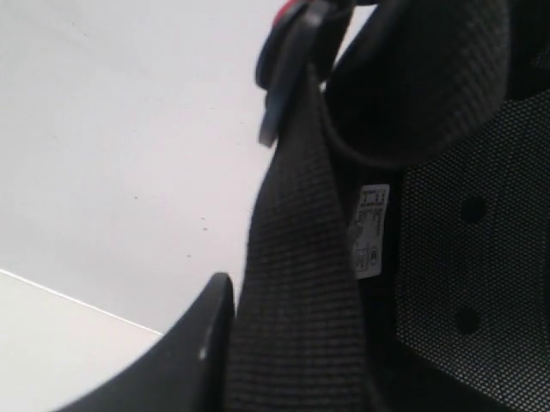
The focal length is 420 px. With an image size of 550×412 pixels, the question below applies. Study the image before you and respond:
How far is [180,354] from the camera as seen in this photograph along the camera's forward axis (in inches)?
2.99

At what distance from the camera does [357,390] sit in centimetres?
6.6

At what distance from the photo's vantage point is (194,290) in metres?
0.797

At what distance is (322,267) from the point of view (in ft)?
0.242

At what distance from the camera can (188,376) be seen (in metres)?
0.069

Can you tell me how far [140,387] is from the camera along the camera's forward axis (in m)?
0.066

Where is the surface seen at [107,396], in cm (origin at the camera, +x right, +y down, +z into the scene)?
(-2.5, 3.1, 6.3)

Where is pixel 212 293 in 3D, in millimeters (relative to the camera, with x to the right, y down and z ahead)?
(-15, 25, 101)

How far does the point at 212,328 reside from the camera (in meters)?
0.086

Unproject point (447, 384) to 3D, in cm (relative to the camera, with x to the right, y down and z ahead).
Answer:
(2.7, 3.1, 6.7)

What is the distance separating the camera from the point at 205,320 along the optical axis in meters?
0.088

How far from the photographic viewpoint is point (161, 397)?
62 mm

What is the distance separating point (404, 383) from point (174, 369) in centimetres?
3.7
